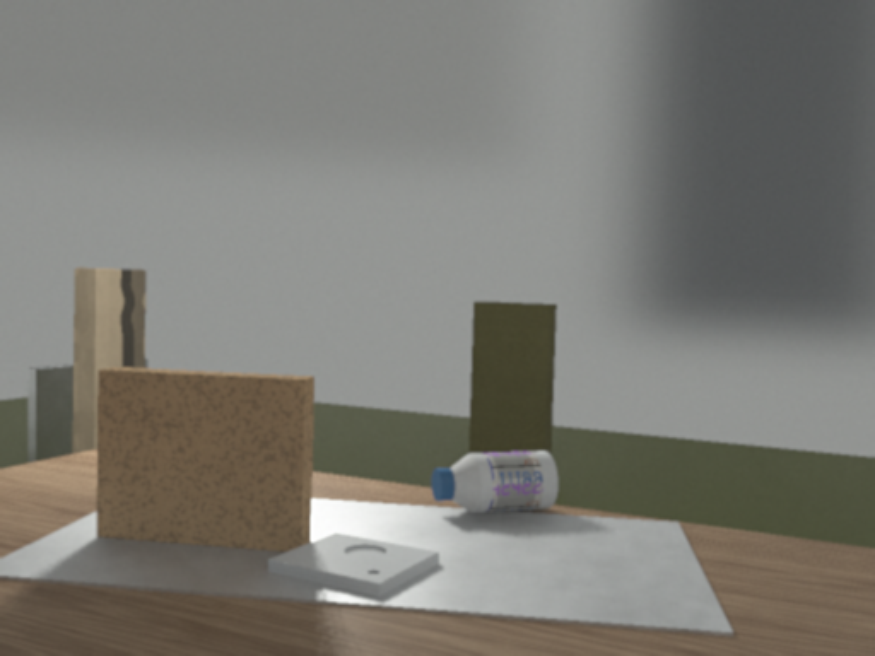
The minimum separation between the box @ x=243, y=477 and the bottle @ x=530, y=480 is 139 mm.
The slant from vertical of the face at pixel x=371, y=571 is 90 degrees.
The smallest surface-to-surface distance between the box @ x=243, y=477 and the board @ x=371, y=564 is 5 mm.
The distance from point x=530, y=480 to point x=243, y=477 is 271 mm.
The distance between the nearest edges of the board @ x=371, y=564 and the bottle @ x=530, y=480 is 117 mm.
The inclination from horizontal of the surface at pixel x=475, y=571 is 0 degrees.
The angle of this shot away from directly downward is 87 degrees.
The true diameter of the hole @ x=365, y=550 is 32 mm.
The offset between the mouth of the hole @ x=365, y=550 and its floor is 3 mm.
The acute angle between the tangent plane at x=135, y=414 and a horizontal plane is 90 degrees.
